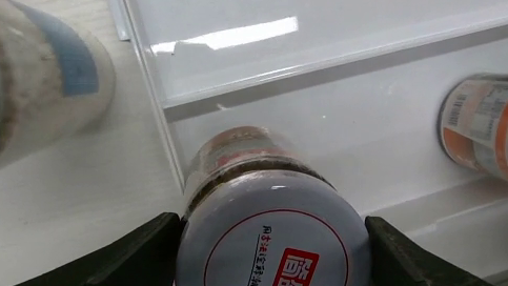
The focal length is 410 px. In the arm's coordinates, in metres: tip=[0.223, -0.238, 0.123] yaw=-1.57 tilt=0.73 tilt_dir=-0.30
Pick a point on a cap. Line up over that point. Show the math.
Cap: at (273, 261)
Going straight down, the gripper lands at: (270, 224)
Offset right in the picture: about -0.005 m
Offset up in the picture: about -0.002 m
Picture right, in the arm's axes = (cos(yaw), sin(yaw)) = (cos(-1.57), sin(-1.57)) = (0.001, -1.000)
Picture up, in the arm's axes = (-sin(yaw), cos(yaw)) = (1.000, 0.001)
Move = offset right * picture right + offset up * picture up = -0.005 * (0.001, -1.000) + (-0.002) * (1.000, 0.001) = (-0.002, 0.005) m
Target = tip + move = (0.223, -0.238) + (-0.002, 0.005) = (0.221, -0.233) m
Distance to move = sqrt((-0.002)^2 + 0.005^2) = 0.005 m
Lined up before the move (within 0.02 m)? 0.005 < 0.02, so yes
